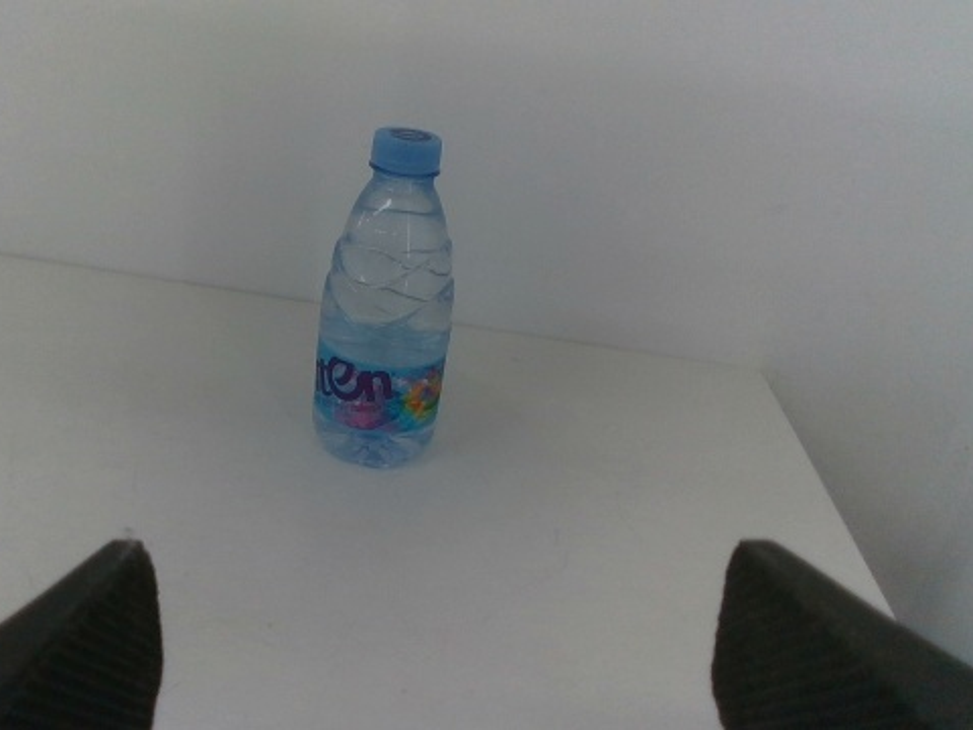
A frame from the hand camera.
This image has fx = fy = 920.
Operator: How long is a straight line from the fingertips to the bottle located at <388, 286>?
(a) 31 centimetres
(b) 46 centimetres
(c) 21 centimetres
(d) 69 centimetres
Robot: (a)
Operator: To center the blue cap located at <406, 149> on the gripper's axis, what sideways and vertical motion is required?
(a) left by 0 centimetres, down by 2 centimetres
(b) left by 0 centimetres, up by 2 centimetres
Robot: (b)
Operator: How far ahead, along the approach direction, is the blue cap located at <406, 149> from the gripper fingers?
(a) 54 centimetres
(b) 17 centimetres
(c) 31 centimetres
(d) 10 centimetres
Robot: (c)
